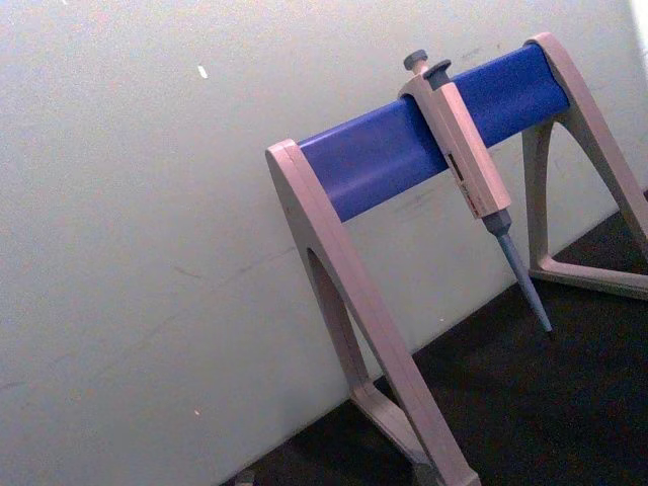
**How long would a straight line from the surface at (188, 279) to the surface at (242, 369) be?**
The estimated distance from the surface at (242, 369) to the surface at (188, 279) is 113mm.

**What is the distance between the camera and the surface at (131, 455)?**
Seen from the camera, the surface at (131, 455) lies at a depth of 395mm.

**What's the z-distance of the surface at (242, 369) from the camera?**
The surface at (242, 369) lies at roughly 422mm from the camera.

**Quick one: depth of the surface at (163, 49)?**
The range from the camera to the surface at (163, 49) is 356mm.

